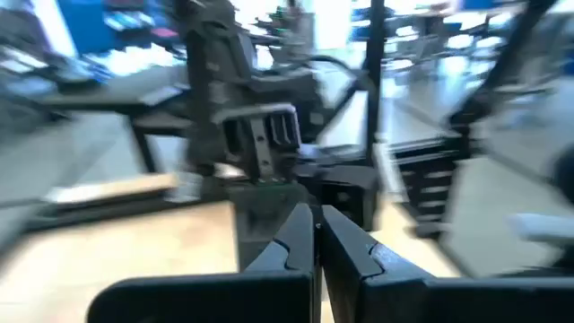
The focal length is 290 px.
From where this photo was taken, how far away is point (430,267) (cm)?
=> It's 42.9cm away.
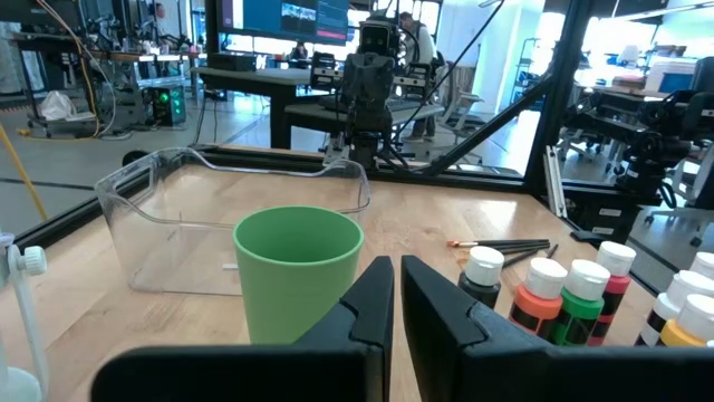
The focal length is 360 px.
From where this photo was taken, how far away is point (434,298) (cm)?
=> It's 7.6cm away.
